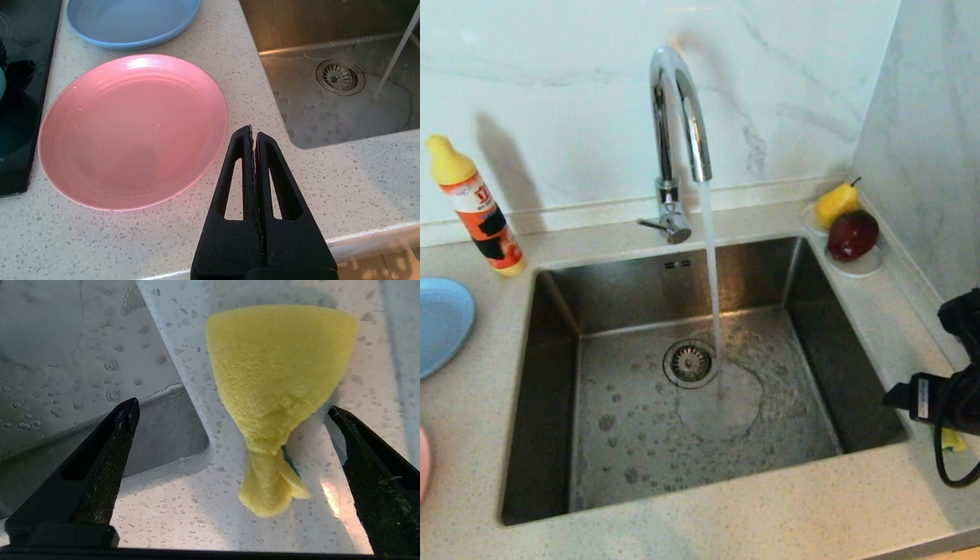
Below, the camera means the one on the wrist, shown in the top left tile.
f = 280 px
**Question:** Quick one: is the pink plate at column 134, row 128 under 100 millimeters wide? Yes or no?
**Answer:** no

